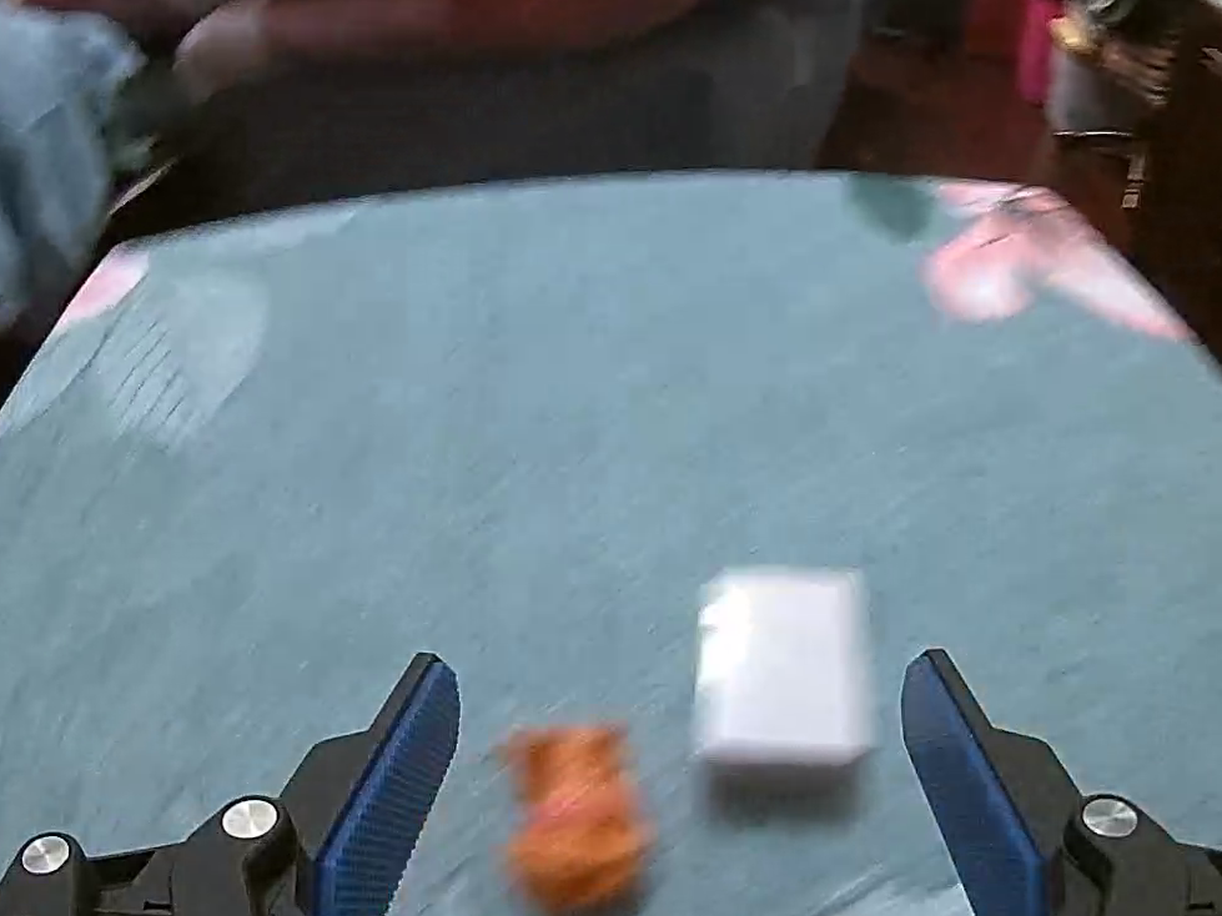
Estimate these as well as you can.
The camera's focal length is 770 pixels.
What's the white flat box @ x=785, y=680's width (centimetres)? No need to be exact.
Approx. 4 cm
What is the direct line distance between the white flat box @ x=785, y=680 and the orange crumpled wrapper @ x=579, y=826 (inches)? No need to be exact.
Approx. 2 in
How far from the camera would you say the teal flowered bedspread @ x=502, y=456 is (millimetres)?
Approx. 243 mm
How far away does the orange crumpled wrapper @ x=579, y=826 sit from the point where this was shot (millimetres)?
Approx. 144 mm
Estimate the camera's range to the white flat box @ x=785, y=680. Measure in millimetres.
Approx. 168 mm
